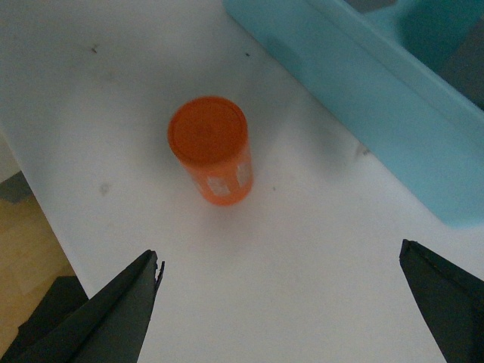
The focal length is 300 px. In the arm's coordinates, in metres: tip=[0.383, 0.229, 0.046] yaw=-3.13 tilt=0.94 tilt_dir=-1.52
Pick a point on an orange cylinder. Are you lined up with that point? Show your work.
Orange cylinder: pixel (207, 130)
Where the gripper would land if lowered straight down: (260, 286)
Error right in the picture ≈ -0.031 m
Error up in the picture ≈ 0.076 m
Picture right, in the arm's axes = (cos(yaw), sin(yaw)) = (cos(-3.13), sin(-3.13)) = (-1.000, -0.012)
Picture up, in the arm's axes = (-sin(yaw), cos(yaw)) = (0.012, -1.000)
Move = error right × picture right + error up × picture up = -0.031 × (-1.000, -0.012) + 0.076 × (0.012, -1.000) = (0.032, -0.076) m
New position = tip + move = (0.383, 0.229) + (0.032, -0.076) = (0.415, 0.153) m
Length of the move = √(0.032² + (-0.076)²) = 0.082 m
Lined up (within 0.02 m)? 0.082 ≥ 0.02, so no
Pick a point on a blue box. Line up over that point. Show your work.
Blue box: pixel (370, 64)
Where the gripper would land if lowered straight down: (260, 286)
Error right in the picture ≈ 0.064 m
Error up in the picture ≈ 0.115 m
Picture right, in the arm's axes = (cos(yaw), sin(yaw)) = (cos(-3.13), sin(-3.13)) = (-1.000, -0.012)
Picture up, in the arm's axes = (-sin(yaw), cos(yaw)) = (0.012, -1.000)
Move = error right × picture right + error up × picture up = 0.064 × (-1.000, -0.012) + 0.115 × (0.012, -1.000) = (-0.063, -0.116) m
New position = tip + move = (0.383, 0.229) + (-0.063, -0.116) = (0.320, 0.113) m
Length of the move = √((-0.063)² + (-0.116)²) = 0.132 m
Lined up already (within 0.02 m)? 0.132 ≥ 0.02, so no
